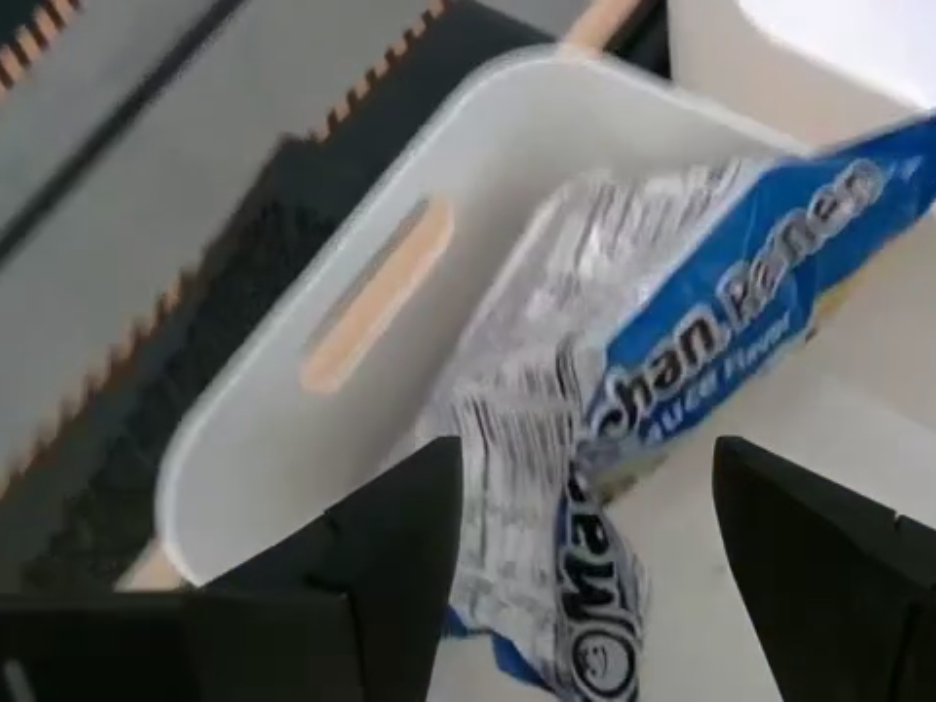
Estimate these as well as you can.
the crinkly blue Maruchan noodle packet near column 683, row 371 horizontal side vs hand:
right
